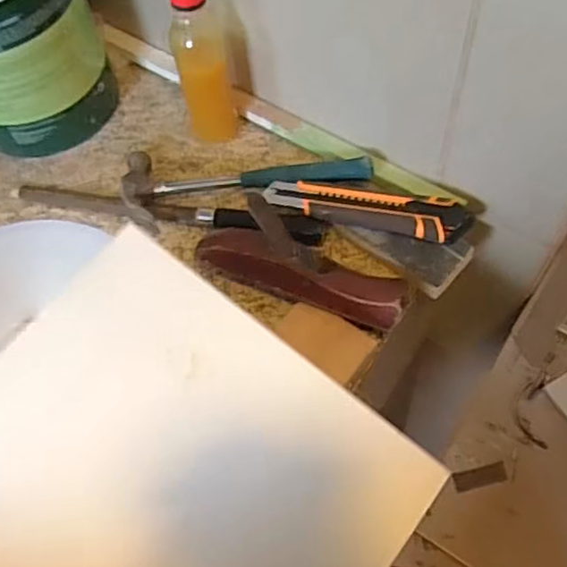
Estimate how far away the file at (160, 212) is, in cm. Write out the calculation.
Edges: (17, 188), (327, 232)
Physical size across the view ≈ 31.0 cm
Apparent size = √((327 - 17)² + (232 - 188)²) = 313 px
Focal length ≈ 640 px
Depth = focal length × physical size / apparent size = 640 × 31.0 / 313 = 63.4 cm
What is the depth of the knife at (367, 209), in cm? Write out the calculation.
Edges: (263, 192), (470, 227)
Physical size across the view ≈ 19.8 cm
Apparent size = √((470 - 263)² + (227 - 192)²) = 210 px
Depth = focal length × physical size / apparent size = 640 × 19.8 / 210 = 60.3 cm
